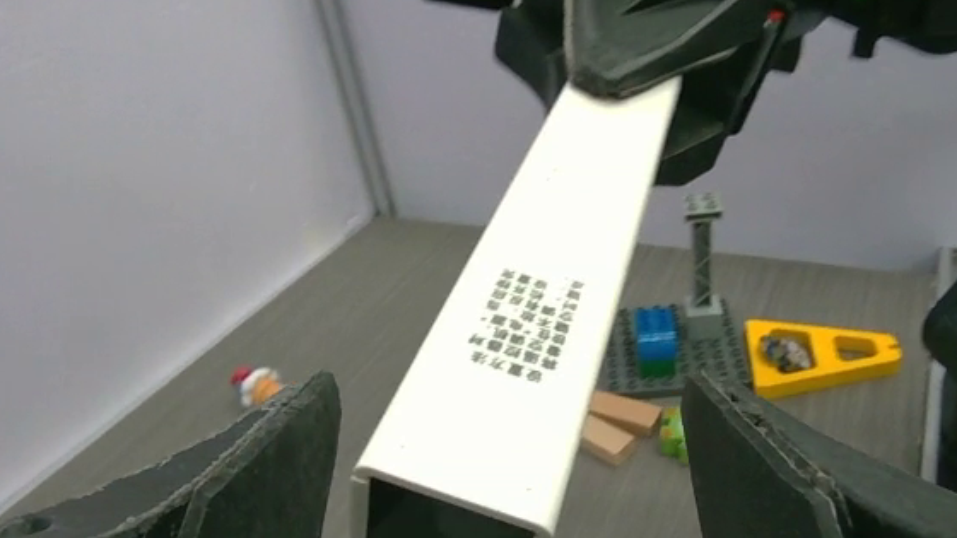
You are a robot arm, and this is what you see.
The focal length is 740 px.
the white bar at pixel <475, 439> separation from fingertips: 4 cm
